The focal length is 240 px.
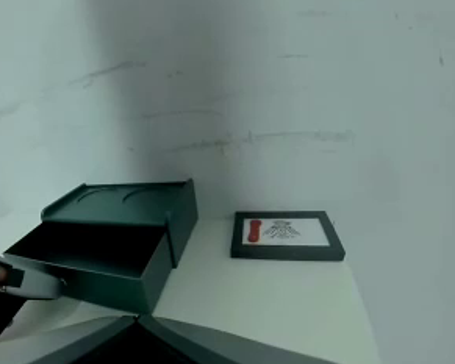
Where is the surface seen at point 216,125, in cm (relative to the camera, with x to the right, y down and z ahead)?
(-1.5, -8.9, 37.9)

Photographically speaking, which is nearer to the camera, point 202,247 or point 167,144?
point 202,247

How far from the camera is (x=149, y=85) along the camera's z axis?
360 millimetres

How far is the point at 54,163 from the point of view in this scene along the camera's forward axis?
41.9cm

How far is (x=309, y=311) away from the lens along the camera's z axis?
250mm

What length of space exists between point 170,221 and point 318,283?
200mm

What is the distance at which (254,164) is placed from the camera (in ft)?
1.296

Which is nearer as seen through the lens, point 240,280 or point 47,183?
point 240,280

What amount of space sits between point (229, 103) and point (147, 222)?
21.5cm

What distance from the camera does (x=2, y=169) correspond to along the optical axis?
43.5 centimetres

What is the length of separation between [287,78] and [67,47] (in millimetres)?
374

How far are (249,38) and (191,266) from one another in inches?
13.17

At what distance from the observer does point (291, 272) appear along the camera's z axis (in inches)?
11.96

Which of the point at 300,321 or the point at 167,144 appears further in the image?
the point at 167,144

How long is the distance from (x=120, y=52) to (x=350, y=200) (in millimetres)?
446

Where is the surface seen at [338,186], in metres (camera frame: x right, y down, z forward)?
(0.180, 0.005, 0.396)

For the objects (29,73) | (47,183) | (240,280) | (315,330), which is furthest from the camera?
(47,183)

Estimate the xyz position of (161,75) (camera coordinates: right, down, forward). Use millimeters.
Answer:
(-95, -172, 355)

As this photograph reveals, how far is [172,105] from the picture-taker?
371mm

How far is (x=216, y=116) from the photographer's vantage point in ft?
1.224

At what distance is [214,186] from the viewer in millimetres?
413

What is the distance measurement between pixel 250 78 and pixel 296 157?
135 millimetres

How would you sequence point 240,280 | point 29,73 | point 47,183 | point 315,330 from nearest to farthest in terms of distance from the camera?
point 315,330, point 240,280, point 29,73, point 47,183
